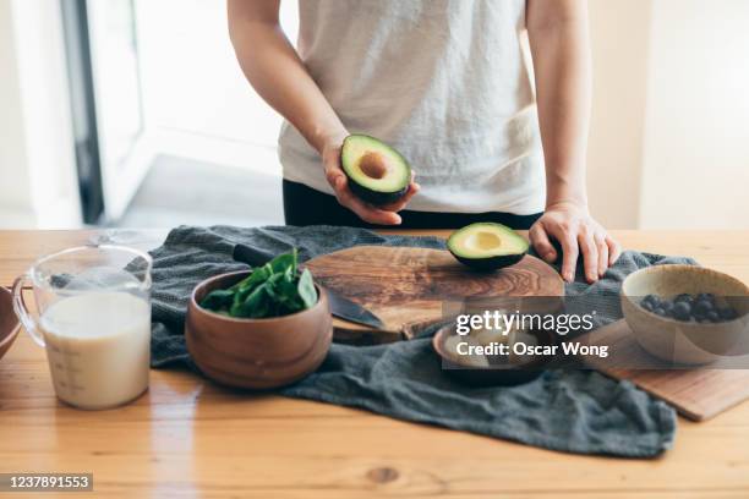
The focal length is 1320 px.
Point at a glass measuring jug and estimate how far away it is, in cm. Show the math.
Pixel: (92, 322)
Edges: (77, 247), (107, 407)
Apparent span = √((107 - 77)² + (407 - 247)²) = 163 px
True span ≈ 15.7 cm
Depth = focal length · true span / apparent span = 1320 · 15.7 / 163 = 127.1 cm
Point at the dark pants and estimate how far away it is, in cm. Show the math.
Pixel: (338, 214)
Edges: (284, 204), (531, 224)
Apparent span = √((531 - 284)² + (224 - 204)²) = 248 px
True span ≈ 34.6 cm
Depth = focal length · true span / apparent span = 1320 · 34.6 / 248 = 184.2 cm
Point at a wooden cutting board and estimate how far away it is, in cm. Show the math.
Pixel: (420, 285)
Edges: (317, 280), (562, 283)
Apparent span = √((562 - 317)² + (283 - 280)²) = 245 px
True span ≈ 28.2 cm
Depth = focal length · true span / apparent span = 1320 · 28.2 / 245 = 151.9 cm
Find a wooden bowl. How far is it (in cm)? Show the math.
Pixel: (256, 341)
Edges: (185, 334), (328, 347)
Apparent span = √((328 - 185)² + (347 - 334)²) = 144 px
True span ≈ 14.0 cm
Depth = focal length · true span / apparent span = 1320 · 14.0 / 144 = 128.3 cm
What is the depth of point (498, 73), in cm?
178.1
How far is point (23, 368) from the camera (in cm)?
135.8
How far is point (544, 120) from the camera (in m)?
1.784
